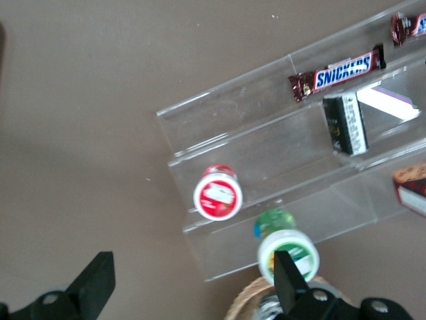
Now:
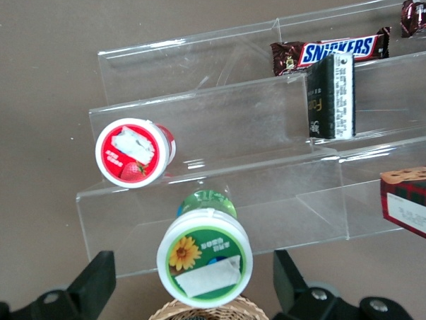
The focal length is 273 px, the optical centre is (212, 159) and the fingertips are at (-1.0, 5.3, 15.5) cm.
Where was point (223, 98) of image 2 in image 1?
[263, 134]
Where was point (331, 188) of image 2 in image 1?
[358, 190]
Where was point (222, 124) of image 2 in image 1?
[266, 153]
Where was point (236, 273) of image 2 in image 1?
[308, 265]
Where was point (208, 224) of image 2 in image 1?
[286, 241]
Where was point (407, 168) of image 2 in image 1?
[411, 164]
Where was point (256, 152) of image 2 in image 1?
[295, 167]
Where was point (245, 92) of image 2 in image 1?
[278, 126]
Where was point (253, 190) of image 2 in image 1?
[303, 202]
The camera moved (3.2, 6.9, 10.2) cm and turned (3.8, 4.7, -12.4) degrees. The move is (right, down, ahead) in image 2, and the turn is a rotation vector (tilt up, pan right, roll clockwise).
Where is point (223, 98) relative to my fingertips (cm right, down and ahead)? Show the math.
In image 1: (263, 134)
Lens distortion: small
With the camera's turn undone = (263, 134) rotated by (-3.8, -4.7, 12.4) degrees = (242, 161)
Parallax in y = 161 - 98 = 63 px
Pixels from centre = 161 - 159 = 2 px
Depth = (focal length * move down - pixels from centre * move ahead) / parallax = (273 * 6.9 - 2 * 10.2) / 63 = (1883.7 - 20.4) / 63 = 1863.3 / 63 = 29.6 cm
Right of the camera = (x - centre x) * depth / focal length = (223 - 212) * 29.6 / 273 = 1.2 cm
Down from the camera = (y - centre y) * depth / focal length = (98 - 159) * 29.6 / 273 = -6.6 cm
From the fingertips = (right, down, depth) - fingertips = (1.2, -6.6, 29.6) - (-1.0, 5.3, 15.5) = (2.2, -11.9, 14.1) cm
Is that point where the fingertips would close? no
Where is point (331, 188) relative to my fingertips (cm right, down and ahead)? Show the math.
In image 1: (358, 190)
Lens distortion: small
With the camera's turn undone = (358, 190) rotated by (-3.8, -4.7, 12.4) degrees = (321, 234)
Parallax in y = 234 - 188 = 46 px
Pixels from centre = 234 - 159 = 75 px
Depth = (focal length * move down - pixels from centre * move ahead) / parallax = (273 * 6.9 - 75 * 10.2) / 46 = (1883.7 - 765) / 46 = 1118.7 / 46 = 24.3 cm
Right of the camera = (x - centre x) * depth / focal length = (331 - 212) * 24.3 / 273 = 10.6 cm
Down from the camera = (y - centre y) * depth / focal length = (188 - 159) * 24.3 / 273 = 2.6 cm
From the fingertips = (right, down, depth) - fingertips = (10.6, 2.6, 24.3) - (-1.0, 5.3, 15.5) = (11.6, -2.7, 8.8) cm
Is that point where the fingertips would close? no
